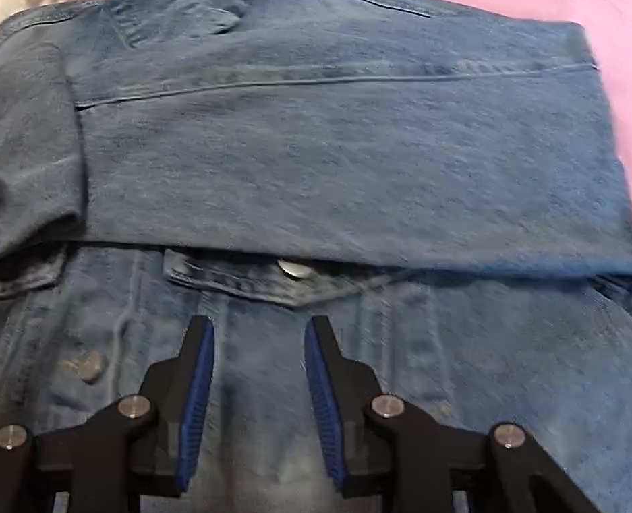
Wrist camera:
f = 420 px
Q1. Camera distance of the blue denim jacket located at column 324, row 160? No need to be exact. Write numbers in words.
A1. Twenty-two centimetres

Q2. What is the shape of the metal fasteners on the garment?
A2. Round

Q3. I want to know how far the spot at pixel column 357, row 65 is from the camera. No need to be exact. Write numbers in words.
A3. Twenty-five centimetres

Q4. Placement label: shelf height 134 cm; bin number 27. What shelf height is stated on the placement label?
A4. 134 cm

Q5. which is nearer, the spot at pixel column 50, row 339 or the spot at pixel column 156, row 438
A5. The spot at pixel column 156, row 438

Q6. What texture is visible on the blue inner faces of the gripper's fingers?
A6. The blue inner faces have a ridged texture.

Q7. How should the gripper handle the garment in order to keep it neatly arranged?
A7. It should grasp the fabric gently by an edge and move it slowly so that the folds are not disturbed.

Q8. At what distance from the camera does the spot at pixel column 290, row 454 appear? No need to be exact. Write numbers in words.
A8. Fifteen centimetres

